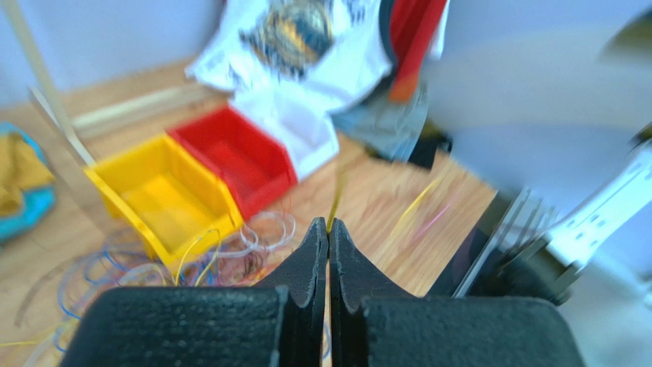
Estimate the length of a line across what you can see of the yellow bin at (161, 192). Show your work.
Actual span ≈ 12.1 cm
Opposite edges: (128, 221), (206, 168)
Span in the image = sqrt((206 - 128)^2 + (221 - 168)^2) = 94 px
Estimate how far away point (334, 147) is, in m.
0.622
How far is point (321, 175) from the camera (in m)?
0.628
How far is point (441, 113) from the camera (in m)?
0.772
